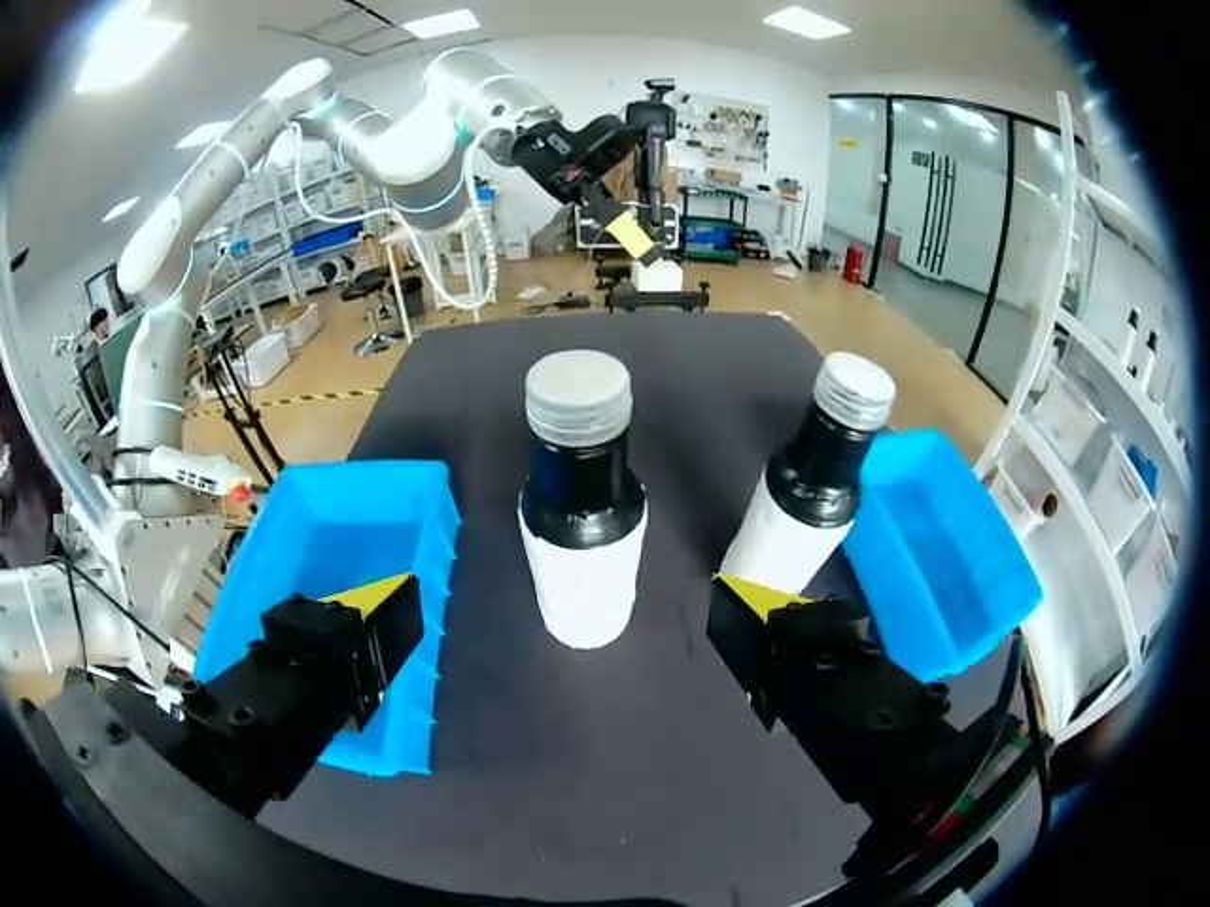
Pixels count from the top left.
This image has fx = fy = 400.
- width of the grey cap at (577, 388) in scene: 3.7 cm
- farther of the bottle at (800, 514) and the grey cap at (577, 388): the bottle
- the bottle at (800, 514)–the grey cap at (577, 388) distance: 13.3 cm
